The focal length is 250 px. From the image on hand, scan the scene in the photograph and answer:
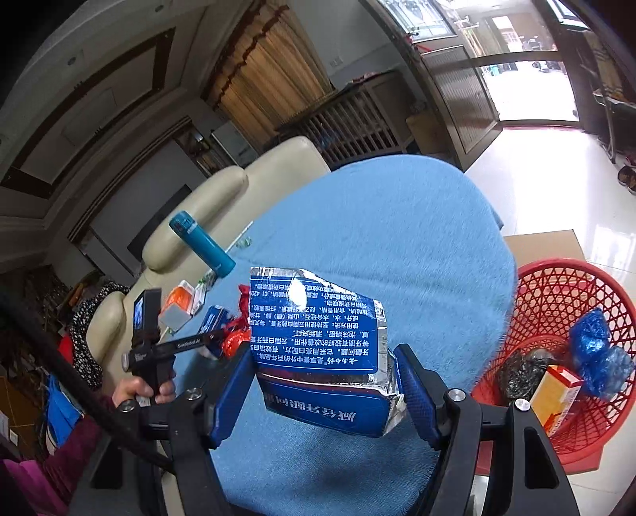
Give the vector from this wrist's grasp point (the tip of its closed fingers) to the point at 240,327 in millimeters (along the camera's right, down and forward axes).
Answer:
(-128, 39, 238)

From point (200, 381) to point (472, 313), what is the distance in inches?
16.98

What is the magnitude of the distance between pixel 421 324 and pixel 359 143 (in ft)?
7.464

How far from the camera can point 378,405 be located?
0.320 ft

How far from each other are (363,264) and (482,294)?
17.8cm

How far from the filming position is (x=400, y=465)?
5.85 inches

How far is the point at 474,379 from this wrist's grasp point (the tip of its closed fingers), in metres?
0.144

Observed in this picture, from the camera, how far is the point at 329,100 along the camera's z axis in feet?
5.810

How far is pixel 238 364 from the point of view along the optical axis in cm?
9.8

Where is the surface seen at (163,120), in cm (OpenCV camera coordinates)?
(-303.5, -307.4, 322.3)

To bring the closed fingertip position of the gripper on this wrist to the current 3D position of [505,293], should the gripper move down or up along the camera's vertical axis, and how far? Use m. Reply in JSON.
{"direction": "up", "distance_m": 0.023}

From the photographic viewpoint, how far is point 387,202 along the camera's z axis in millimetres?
431

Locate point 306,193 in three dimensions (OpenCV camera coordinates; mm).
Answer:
(-50, -282, 765)

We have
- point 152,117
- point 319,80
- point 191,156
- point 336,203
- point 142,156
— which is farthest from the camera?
point 191,156

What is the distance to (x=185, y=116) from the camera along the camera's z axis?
11.371ft

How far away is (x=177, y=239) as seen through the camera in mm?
762

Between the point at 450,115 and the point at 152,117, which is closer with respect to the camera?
the point at 450,115

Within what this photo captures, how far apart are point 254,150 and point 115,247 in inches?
128.40

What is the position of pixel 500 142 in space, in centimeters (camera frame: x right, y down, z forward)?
(148.4, -114.0, 137.4)

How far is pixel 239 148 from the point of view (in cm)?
406.4

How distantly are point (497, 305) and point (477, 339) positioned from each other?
0.140ft

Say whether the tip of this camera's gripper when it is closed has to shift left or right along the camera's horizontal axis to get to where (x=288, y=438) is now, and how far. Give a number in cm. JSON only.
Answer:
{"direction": "left", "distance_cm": 3.5}

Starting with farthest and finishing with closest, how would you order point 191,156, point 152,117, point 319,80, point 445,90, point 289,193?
point 191,156 > point 152,117 > point 319,80 > point 445,90 > point 289,193

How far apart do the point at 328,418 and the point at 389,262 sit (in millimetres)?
248

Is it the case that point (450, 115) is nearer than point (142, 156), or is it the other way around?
point (450, 115)

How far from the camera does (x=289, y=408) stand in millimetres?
108

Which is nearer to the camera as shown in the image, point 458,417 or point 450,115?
point 458,417
